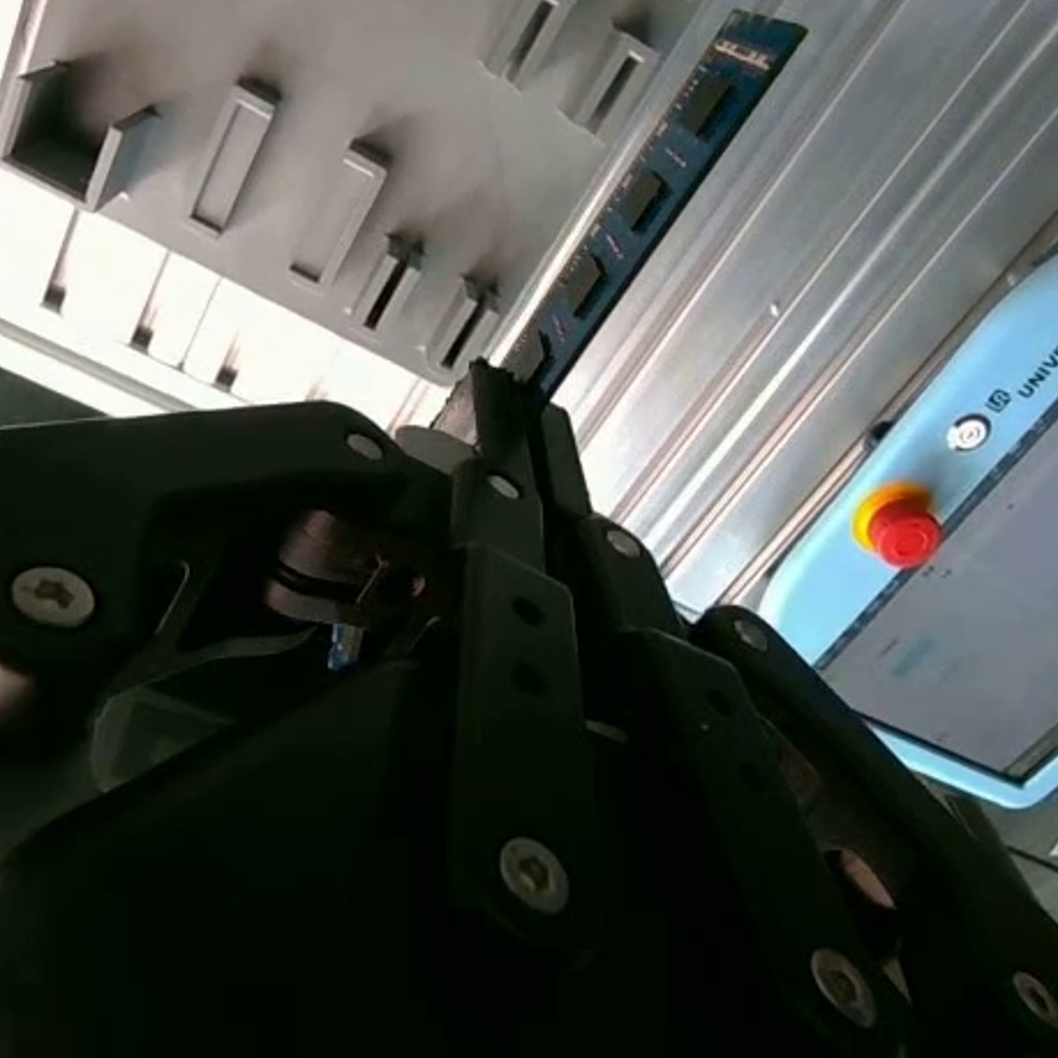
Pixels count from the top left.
required jaw opening for the red button seen at (904, 532) - 0.029m
distance from camera to the red button seen at (904, 532) - 0.396m
